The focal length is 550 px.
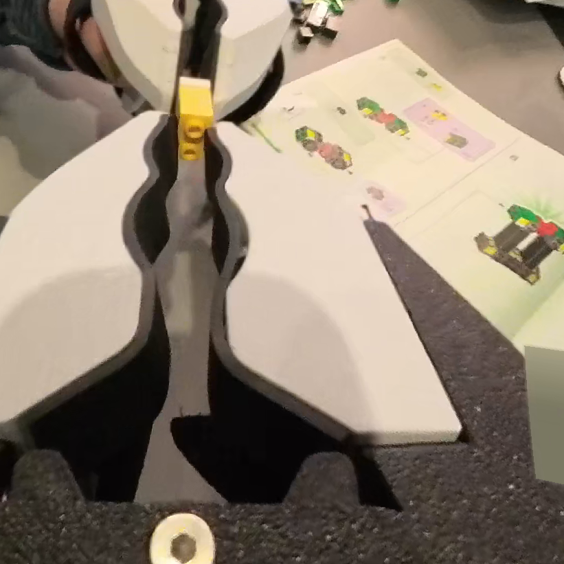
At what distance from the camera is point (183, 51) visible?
0.448 ft

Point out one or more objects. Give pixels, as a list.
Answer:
- yellow brick [193, 122]

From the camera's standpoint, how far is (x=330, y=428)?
70 millimetres

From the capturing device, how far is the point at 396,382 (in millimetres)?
76

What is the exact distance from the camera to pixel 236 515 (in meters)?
0.058

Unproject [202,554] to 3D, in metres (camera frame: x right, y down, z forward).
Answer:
(-0.008, 0.024, 0.056)

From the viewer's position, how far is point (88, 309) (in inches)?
3.01

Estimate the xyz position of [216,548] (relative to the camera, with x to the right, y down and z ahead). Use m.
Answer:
(-0.007, 0.023, 0.056)

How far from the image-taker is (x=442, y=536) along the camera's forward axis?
6.0cm

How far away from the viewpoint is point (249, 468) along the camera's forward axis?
240 mm

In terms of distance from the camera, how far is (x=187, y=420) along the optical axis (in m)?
0.238
